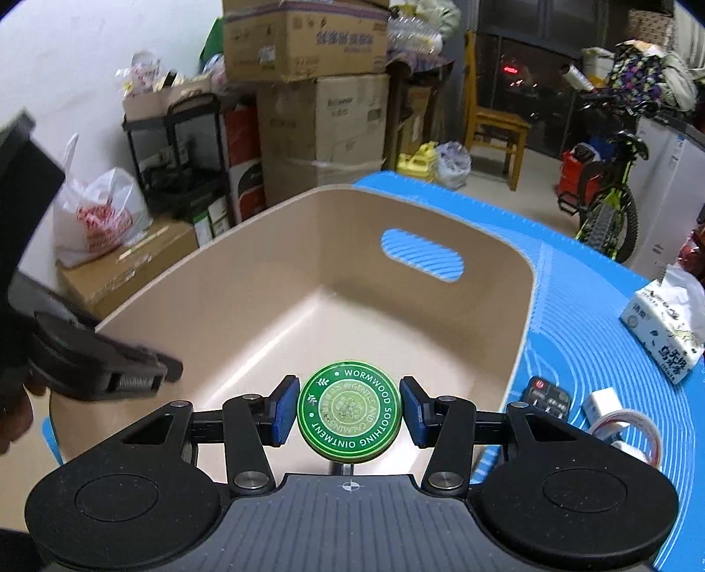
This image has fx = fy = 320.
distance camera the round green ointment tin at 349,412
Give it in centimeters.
Around 12.7 cm.
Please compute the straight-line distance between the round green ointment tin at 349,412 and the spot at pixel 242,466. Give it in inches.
Around 2.7 in.
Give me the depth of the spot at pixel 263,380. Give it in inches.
Around 10.7 in.
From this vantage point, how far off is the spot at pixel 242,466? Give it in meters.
Around 0.062 m.
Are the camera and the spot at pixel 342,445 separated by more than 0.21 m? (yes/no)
No.
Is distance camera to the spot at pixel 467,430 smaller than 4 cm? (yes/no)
No.
